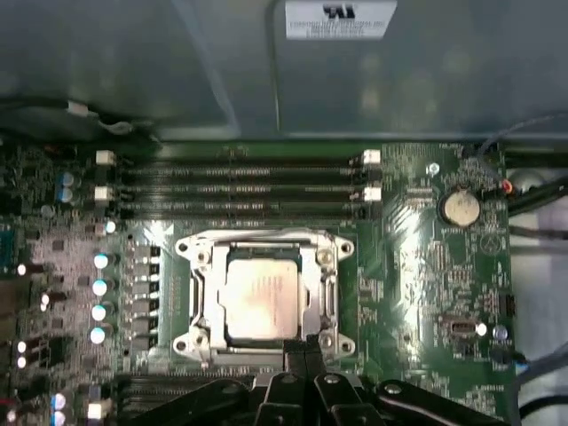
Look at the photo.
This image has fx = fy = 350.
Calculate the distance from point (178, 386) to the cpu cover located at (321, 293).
Approximately 0.096 metres
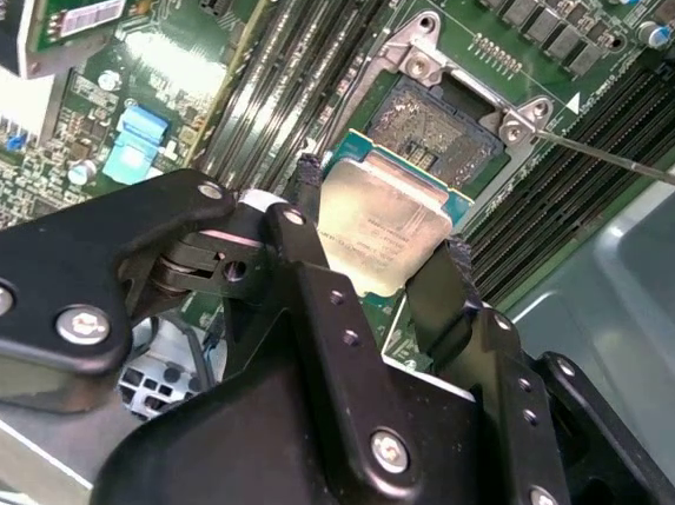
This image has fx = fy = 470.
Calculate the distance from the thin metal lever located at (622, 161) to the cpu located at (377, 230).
Approximately 0.077 metres
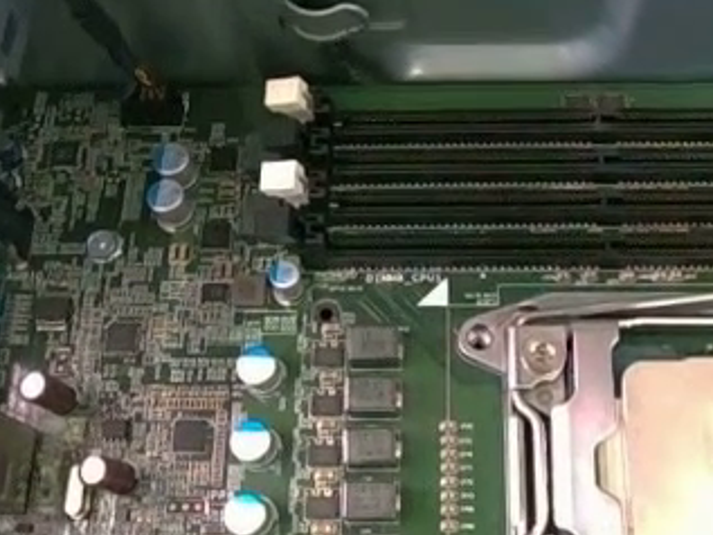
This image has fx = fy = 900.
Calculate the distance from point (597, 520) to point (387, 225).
Approximately 0.076 metres
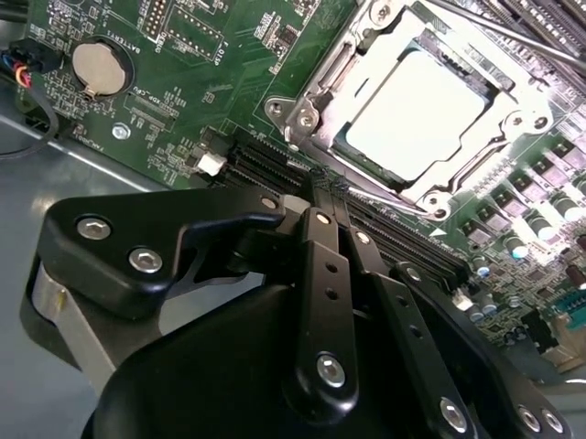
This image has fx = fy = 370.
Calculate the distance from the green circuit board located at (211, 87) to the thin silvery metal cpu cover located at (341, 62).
Approximately 0.052 metres
